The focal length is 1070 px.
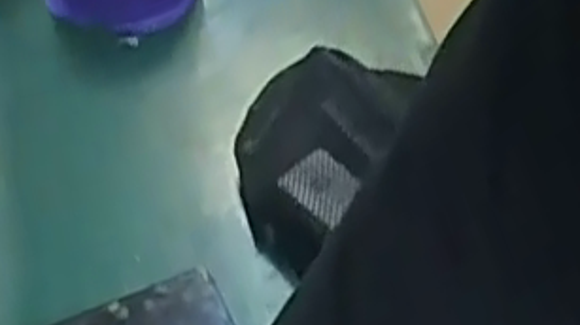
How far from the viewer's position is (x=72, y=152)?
0.818 metres

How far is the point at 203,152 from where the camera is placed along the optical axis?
822mm

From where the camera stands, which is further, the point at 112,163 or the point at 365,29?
the point at 365,29

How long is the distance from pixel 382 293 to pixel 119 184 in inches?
18.02

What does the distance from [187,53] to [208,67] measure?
2.8cm

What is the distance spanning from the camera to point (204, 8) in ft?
3.023

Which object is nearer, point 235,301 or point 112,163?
point 235,301

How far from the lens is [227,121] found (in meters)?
0.827

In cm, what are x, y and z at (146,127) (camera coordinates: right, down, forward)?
(-11.5, -2.8, 85.3)

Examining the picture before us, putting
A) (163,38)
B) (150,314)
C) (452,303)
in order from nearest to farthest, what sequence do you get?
(452,303), (150,314), (163,38)

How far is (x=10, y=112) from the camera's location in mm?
812

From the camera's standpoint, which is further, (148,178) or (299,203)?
(148,178)

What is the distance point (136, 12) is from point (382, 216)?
56.5 cm

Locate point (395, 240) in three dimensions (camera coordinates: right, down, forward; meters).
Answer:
(0.037, 0.027, 0.375)

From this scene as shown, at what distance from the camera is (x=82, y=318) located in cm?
73.2

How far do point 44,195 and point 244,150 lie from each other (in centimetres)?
15.4

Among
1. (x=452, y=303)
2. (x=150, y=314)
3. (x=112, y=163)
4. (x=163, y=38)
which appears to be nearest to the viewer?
(x=452, y=303)

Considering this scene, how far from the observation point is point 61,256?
0.780 m

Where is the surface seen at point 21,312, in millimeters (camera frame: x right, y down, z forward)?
(-195, 109, 769)

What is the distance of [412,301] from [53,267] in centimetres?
44.2

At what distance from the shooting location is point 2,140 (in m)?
0.798

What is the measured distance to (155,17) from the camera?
90.8 cm
